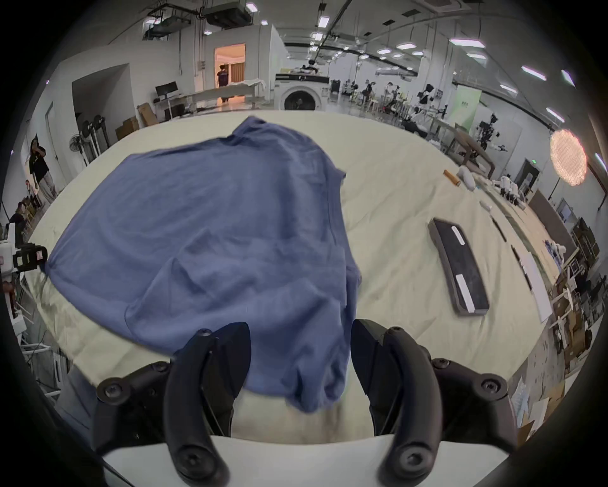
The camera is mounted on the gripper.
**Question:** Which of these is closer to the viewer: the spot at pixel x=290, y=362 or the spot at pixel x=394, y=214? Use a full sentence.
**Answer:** From the camera's viewpoint, the closer of the spot at pixel x=290, y=362 and the spot at pixel x=394, y=214 is the spot at pixel x=290, y=362.

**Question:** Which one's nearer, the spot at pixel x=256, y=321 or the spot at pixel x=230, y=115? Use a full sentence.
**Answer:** Checking the spot at pixel x=256, y=321 against the spot at pixel x=230, y=115, the one with less depth is the spot at pixel x=256, y=321.

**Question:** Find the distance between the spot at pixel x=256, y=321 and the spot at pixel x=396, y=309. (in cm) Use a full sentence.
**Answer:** distance from the spot at pixel x=256, y=321 to the spot at pixel x=396, y=309 is roughly 14.1 cm

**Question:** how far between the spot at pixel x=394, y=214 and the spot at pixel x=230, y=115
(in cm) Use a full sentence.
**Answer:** The distance of the spot at pixel x=394, y=214 from the spot at pixel x=230, y=115 is about 88.6 cm.

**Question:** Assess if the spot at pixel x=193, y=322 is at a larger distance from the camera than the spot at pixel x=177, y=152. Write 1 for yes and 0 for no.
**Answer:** 0

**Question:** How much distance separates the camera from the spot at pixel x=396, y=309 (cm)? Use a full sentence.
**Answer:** The distance from the camera to the spot at pixel x=396, y=309 comes out to 16.6 cm.

